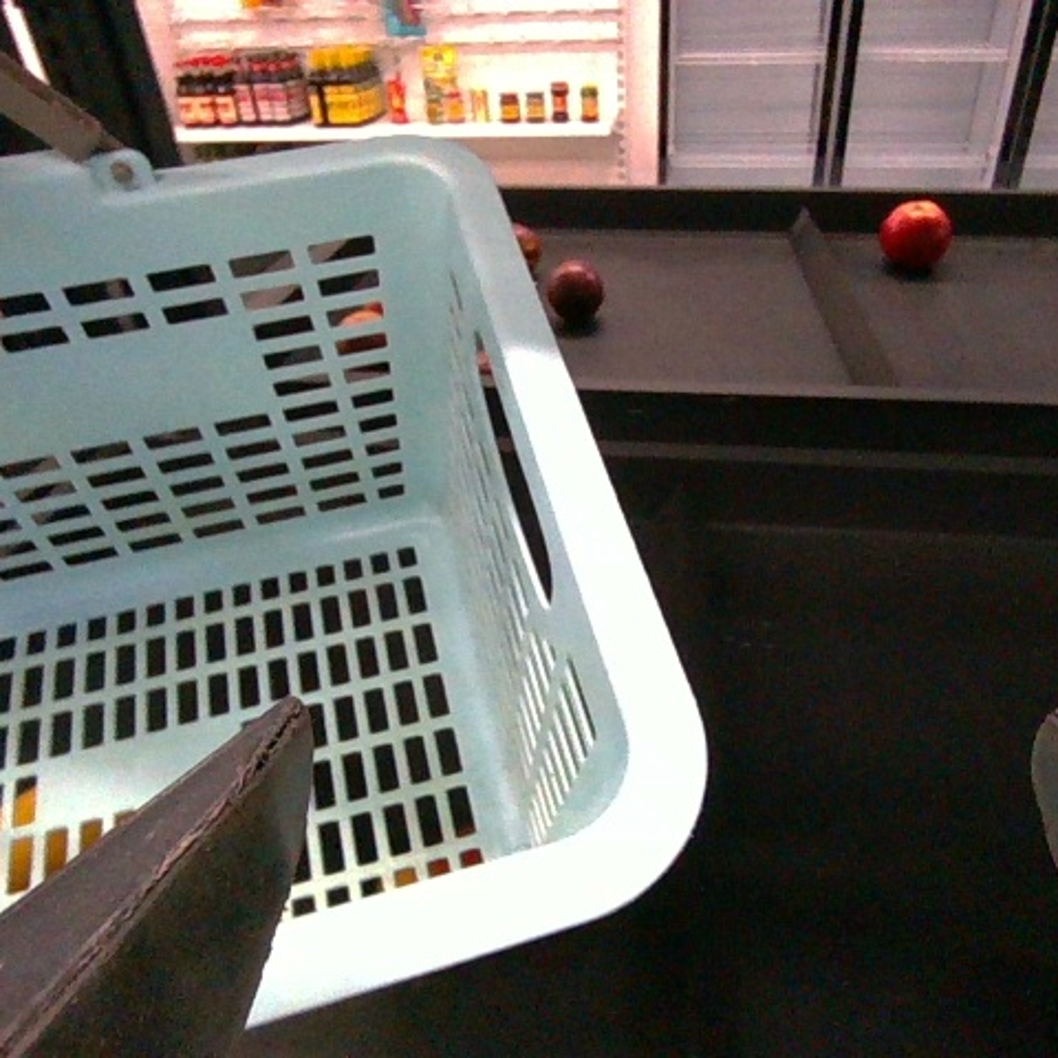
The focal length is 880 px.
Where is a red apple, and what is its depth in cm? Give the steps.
Pixel: (913, 232)
Edge pixels: (890, 211), (940, 261)
Size in pixels = sqrt((940 - 890)^2 + (261 - 211)^2) = 71 px
Actual size ≈ 9.7 cm
Depth = focal length * actual size / size in pixels = 880 * 9.7 / 71 = 120.2 cm
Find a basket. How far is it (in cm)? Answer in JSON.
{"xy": [578, 552], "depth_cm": 23.1}
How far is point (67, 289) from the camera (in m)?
0.335
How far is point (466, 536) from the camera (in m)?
0.402
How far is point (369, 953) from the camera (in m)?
0.167
